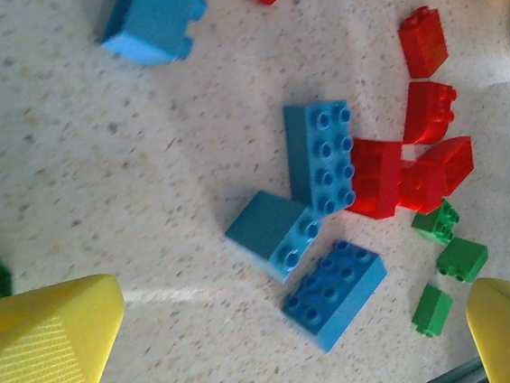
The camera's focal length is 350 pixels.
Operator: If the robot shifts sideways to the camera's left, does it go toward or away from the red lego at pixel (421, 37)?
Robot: away from
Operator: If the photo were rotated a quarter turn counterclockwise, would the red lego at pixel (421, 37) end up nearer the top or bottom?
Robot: top
